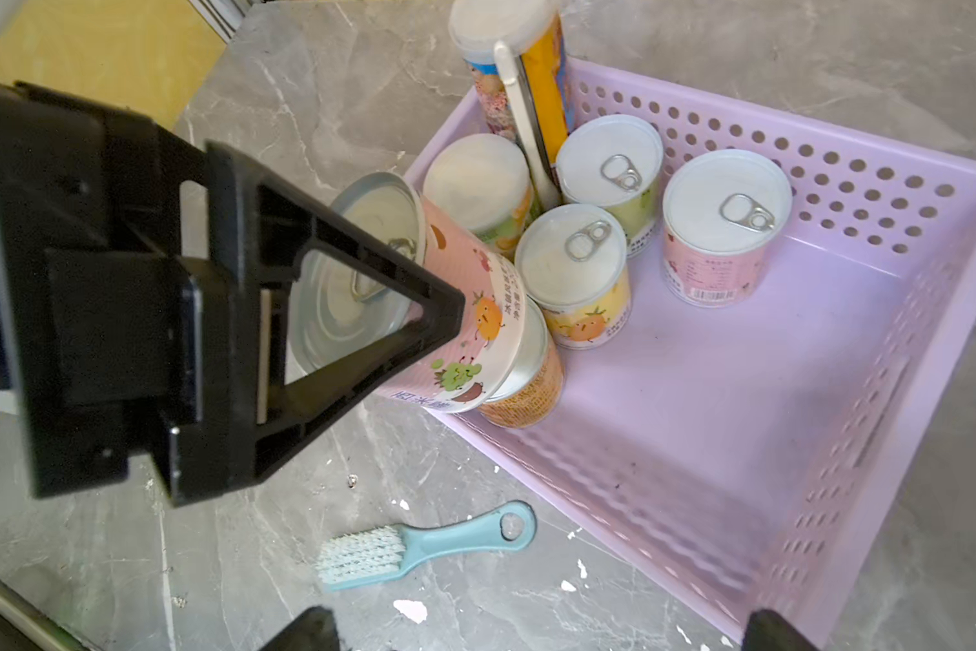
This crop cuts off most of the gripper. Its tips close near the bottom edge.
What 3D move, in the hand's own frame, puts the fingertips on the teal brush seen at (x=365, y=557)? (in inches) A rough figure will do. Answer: left 5, down 6, forward 6
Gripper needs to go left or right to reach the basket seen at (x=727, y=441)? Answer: right
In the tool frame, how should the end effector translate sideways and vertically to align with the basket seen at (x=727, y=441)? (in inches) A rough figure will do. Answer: right 5, down 3
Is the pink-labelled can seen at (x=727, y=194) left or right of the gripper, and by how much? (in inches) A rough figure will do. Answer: right 5
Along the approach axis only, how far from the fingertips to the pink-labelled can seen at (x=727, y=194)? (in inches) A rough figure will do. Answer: 9
